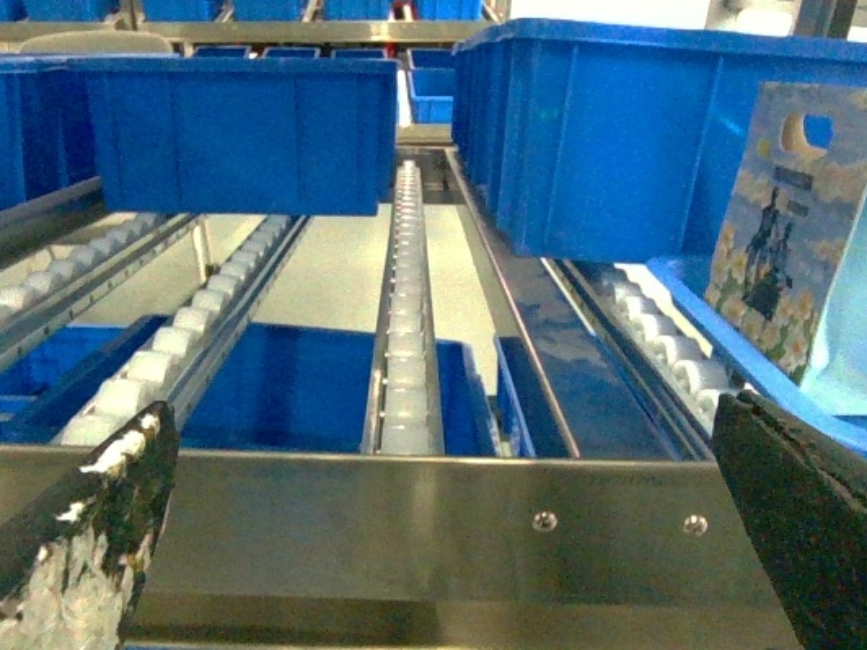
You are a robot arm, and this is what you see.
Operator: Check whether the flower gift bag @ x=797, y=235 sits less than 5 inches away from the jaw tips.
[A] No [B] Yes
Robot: [A] No
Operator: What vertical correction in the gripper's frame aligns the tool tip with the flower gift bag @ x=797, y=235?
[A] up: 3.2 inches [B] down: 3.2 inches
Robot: [B] down: 3.2 inches
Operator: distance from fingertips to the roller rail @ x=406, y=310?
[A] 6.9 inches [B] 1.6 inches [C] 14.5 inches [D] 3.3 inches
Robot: [C] 14.5 inches
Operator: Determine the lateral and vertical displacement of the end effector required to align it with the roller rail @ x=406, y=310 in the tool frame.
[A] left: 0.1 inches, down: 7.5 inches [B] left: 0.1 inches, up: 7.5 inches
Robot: [A] left: 0.1 inches, down: 7.5 inches
